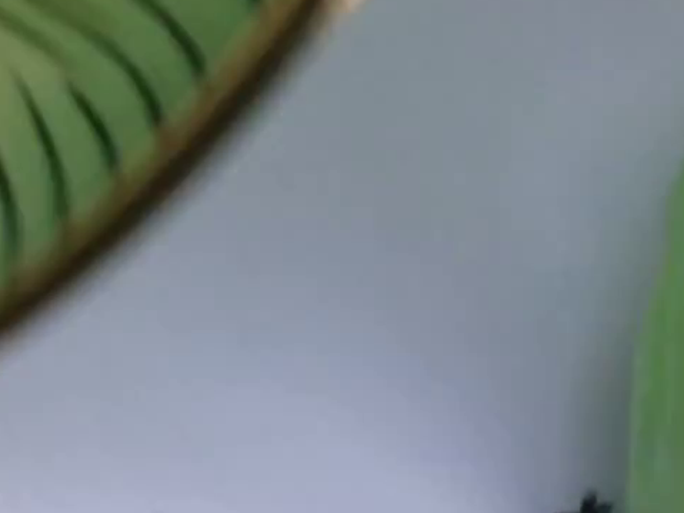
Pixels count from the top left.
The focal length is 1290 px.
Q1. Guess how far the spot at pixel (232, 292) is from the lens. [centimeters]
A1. It's roughly 12.9 cm from the lens.

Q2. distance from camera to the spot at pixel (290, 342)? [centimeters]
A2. Somewhere near 13.1 cm.

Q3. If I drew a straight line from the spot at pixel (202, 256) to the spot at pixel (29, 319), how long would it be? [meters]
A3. Roughly 0.019 m.

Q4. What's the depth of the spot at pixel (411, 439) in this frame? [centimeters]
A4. I'd estimate 13.3 cm.

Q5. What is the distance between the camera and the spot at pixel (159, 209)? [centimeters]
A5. The spot at pixel (159, 209) sits about 12.7 cm away.

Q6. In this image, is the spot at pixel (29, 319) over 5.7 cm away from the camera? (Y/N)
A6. Y

